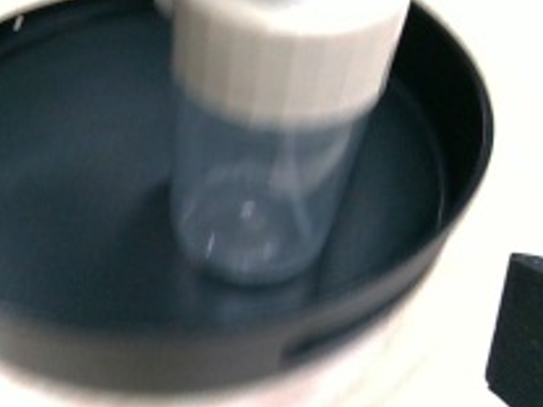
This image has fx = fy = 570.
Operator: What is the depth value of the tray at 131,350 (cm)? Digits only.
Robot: 15.3
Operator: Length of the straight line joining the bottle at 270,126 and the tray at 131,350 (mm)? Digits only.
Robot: 75
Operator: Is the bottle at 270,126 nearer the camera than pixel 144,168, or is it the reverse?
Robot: bottle at 270,126
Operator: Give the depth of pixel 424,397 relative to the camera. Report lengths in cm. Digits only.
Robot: 18.9
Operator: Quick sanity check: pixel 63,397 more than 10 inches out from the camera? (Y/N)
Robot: N
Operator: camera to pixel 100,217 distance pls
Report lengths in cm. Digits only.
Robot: 22.4
